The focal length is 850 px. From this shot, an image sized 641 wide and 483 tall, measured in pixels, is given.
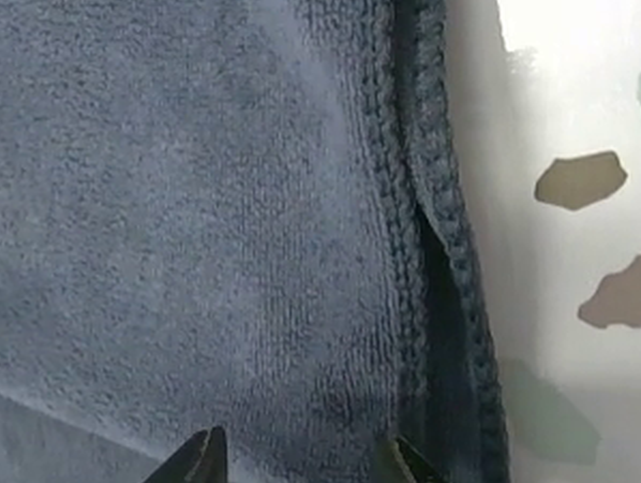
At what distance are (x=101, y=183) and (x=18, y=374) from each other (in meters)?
0.056

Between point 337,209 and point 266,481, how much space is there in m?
0.058

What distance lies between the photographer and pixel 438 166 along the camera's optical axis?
5.48 inches

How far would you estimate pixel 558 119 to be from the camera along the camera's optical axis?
5.22 inches

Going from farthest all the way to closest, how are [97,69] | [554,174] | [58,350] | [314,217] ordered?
[58,350], [97,69], [314,217], [554,174]

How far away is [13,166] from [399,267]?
0.340ft

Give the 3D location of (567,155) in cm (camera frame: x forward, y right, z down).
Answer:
(13.3, 3.8, -1.3)

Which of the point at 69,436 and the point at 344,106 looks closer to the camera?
the point at 344,106

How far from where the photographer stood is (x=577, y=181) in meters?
0.133

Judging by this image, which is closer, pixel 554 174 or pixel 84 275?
pixel 554 174

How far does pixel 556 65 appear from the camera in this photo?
13.1 centimetres

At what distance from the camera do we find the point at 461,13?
13.8cm

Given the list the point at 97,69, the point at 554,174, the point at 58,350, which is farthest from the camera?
the point at 58,350

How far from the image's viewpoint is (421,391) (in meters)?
0.148

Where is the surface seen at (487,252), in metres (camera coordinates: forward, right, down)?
(0.143, 0.028, 0.002)

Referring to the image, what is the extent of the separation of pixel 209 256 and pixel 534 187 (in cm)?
6.8

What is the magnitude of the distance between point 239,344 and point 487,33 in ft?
0.250

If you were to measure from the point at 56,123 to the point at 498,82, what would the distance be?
10.0 cm

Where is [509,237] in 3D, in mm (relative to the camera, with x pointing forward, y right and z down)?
(141, 31, 0)

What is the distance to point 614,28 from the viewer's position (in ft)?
0.414

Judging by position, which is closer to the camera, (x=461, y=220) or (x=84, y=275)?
(x=461, y=220)

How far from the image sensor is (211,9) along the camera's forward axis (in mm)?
160

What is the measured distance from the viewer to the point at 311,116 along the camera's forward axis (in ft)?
0.500
